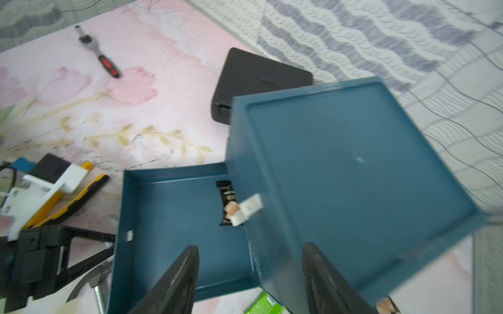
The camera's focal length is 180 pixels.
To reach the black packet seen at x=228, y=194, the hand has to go left.
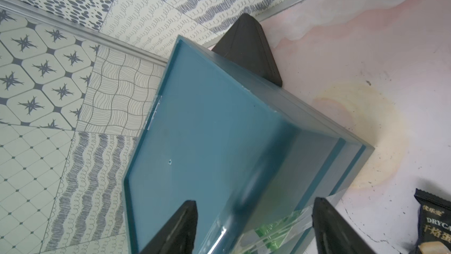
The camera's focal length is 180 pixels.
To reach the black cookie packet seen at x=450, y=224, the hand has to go right.
